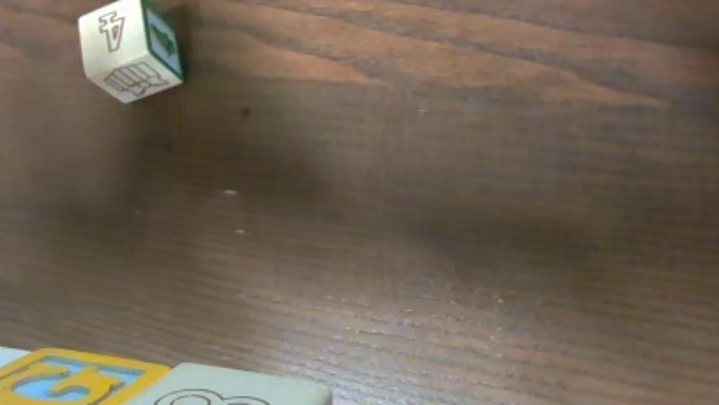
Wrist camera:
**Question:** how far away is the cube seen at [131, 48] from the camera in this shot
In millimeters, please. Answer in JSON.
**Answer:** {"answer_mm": 228}

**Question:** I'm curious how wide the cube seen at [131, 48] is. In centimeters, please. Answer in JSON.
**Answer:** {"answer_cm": 4.2}

